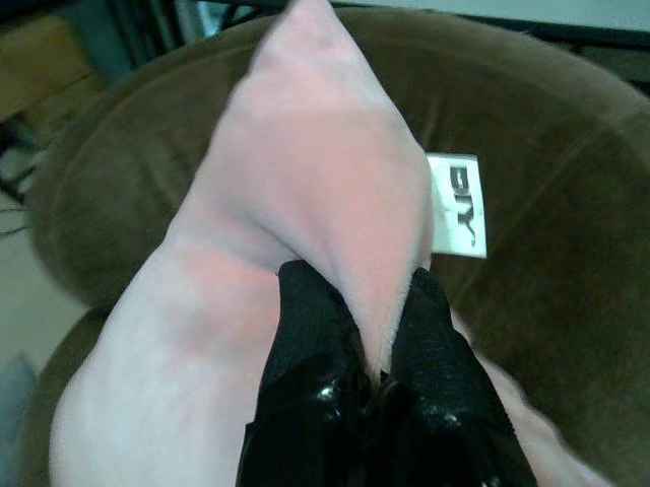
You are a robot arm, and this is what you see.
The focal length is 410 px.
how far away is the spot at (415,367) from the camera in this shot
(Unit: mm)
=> 58 millimeters
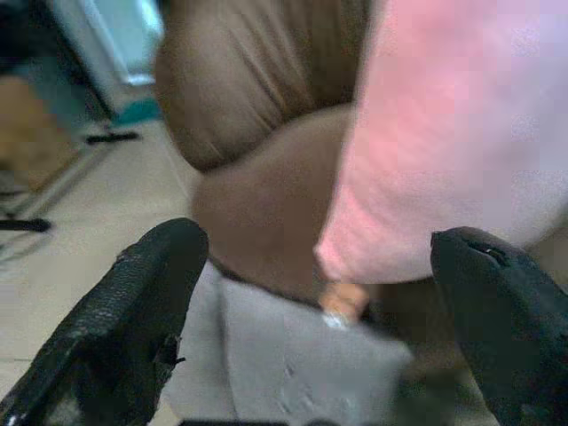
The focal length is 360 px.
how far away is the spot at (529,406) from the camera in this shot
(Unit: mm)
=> 64 millimeters
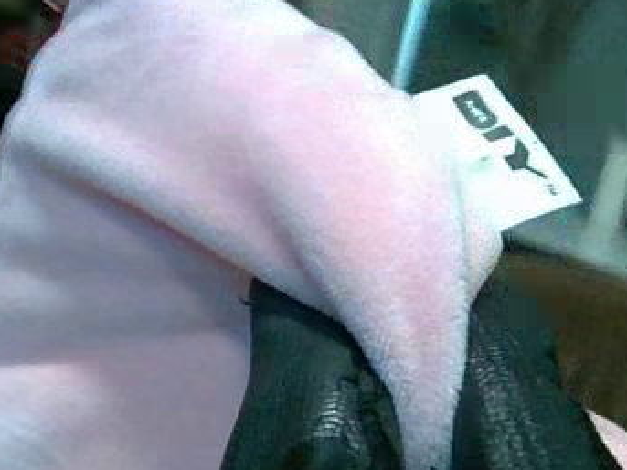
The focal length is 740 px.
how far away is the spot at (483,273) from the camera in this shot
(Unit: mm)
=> 80 millimeters
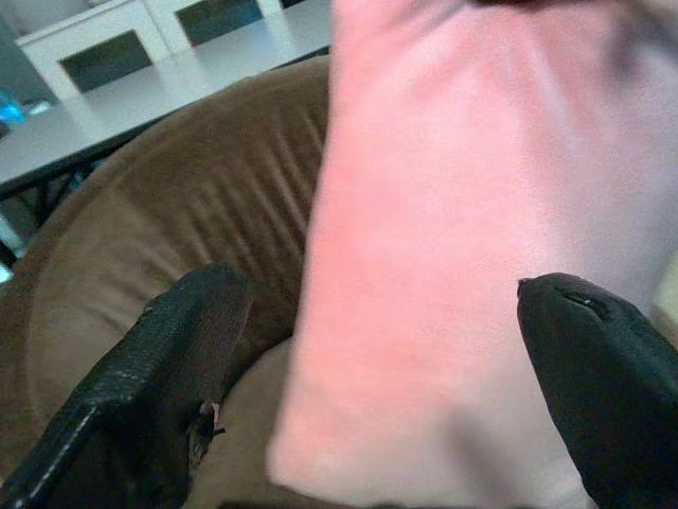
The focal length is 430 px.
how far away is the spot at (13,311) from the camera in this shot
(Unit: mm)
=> 514 millimeters
